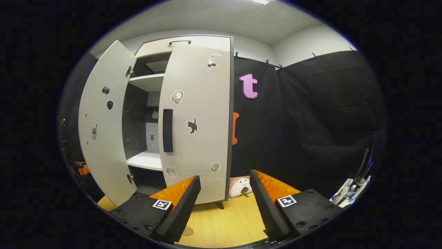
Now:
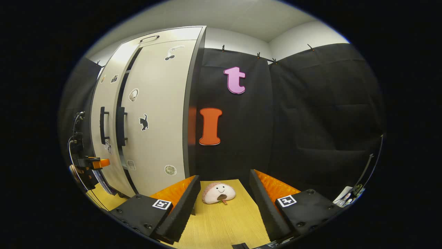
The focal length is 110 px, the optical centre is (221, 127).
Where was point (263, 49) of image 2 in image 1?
[269, 54]
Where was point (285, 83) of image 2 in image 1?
[292, 88]
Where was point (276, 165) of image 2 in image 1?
[285, 161]
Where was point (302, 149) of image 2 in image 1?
[307, 146]
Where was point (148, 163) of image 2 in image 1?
[193, 163]
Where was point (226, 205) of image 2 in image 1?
[248, 197]
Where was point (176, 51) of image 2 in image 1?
[215, 59]
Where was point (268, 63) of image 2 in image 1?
[276, 69]
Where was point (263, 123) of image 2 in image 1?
[273, 124]
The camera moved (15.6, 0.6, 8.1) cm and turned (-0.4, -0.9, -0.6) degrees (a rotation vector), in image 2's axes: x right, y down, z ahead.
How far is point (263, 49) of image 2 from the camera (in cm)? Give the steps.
Same point in image 1: (269, 54)
Lens distortion: too large to triangulate
Estimated depth ≈ 102.7 cm
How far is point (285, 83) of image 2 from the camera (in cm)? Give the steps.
Same point in image 1: (292, 88)
Lens distortion: too large to triangulate
Estimated depth ≈ 76.8 cm
